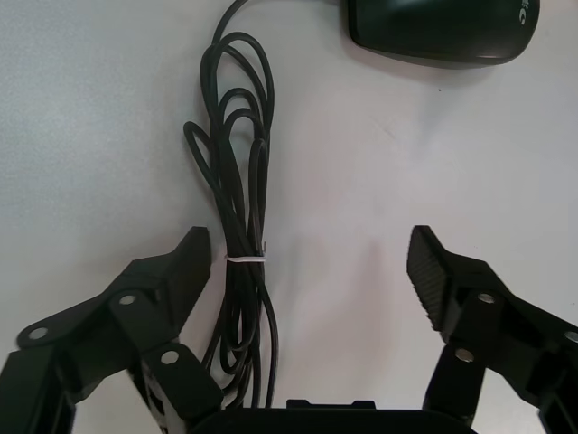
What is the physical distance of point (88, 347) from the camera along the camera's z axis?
0.099 metres

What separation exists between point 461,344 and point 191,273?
0.086 metres

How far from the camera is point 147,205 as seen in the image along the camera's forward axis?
16.7cm

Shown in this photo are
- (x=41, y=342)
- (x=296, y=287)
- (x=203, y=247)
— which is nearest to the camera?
(x=41, y=342)

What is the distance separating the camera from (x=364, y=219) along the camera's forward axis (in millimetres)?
198

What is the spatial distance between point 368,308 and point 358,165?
0.238 ft

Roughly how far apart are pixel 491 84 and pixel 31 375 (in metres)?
0.241

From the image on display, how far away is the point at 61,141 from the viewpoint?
0.157 meters

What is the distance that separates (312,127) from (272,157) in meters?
0.025

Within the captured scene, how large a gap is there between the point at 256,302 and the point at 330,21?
5.39 inches

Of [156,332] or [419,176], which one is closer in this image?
[156,332]

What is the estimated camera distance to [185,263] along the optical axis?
129 millimetres

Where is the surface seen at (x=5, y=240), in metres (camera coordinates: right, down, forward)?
(-0.110, 0.009, 0.152)

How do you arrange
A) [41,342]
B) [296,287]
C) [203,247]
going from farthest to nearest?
[296,287] → [203,247] → [41,342]

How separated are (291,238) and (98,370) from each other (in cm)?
10.2

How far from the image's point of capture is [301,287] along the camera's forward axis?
0.618 feet

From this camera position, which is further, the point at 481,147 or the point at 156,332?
the point at 481,147

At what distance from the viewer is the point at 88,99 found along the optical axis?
15.9 centimetres

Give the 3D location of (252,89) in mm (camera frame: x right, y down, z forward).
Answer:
(-17, -57, 179)

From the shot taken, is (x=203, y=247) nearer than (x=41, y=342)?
No

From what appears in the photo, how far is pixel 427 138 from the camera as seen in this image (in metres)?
0.208

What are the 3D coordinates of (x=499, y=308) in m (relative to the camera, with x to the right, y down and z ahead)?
(0.057, 0.025, 0.106)

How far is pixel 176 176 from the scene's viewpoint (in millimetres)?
170
